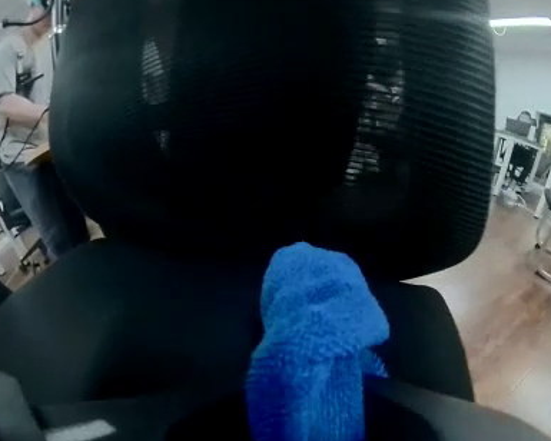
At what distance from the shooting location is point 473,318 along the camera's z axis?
1.939 feet

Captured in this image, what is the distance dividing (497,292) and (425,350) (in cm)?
114.0

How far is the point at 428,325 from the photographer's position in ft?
0.391

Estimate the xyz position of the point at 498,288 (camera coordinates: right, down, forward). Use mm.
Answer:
(1101, 292, 695)

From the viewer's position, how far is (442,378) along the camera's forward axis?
8.5cm

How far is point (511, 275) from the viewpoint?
2.448ft

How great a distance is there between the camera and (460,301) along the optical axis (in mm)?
684

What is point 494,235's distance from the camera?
3.636ft

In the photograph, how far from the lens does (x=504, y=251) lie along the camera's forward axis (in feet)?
3.076

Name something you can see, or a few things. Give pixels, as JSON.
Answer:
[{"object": "blue cloth", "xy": [311, 344]}, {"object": "seat", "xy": [136, 314]}]

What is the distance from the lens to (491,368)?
1.291ft

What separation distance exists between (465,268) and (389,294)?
1171 mm

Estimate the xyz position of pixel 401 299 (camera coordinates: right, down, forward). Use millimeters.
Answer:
(98, 60, 143)
